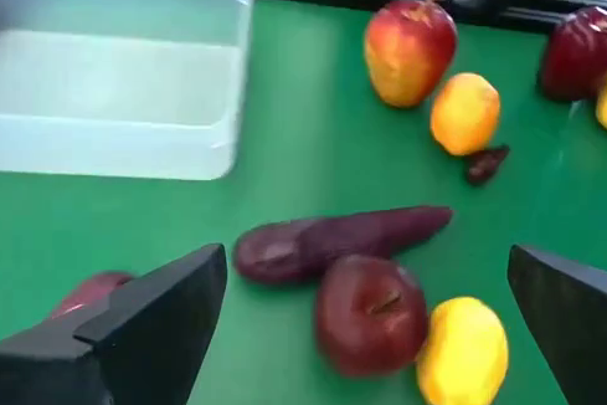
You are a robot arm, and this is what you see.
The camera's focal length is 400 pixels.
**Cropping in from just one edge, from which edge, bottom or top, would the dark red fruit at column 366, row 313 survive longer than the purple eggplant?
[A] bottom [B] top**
[B]

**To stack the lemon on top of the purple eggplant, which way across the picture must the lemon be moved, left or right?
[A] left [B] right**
[A]

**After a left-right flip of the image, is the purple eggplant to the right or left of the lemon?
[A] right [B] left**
[A]

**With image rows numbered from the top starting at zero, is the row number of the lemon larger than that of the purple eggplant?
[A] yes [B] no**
[A]

